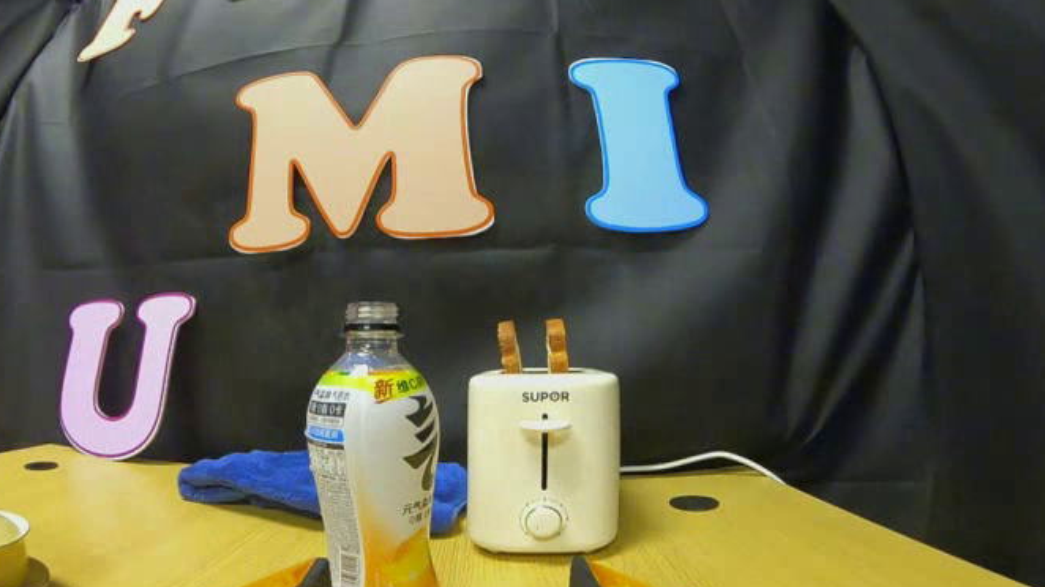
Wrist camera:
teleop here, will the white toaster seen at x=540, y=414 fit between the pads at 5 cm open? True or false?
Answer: False.
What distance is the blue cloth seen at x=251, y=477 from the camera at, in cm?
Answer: Roughly 48.5 cm.
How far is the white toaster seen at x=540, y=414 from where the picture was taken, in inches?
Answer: Roughly 15.2 in.
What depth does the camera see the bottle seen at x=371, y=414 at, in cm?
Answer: Roughly 21.3 cm.
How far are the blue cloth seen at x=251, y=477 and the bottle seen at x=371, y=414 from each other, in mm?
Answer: Roughly 347 mm.
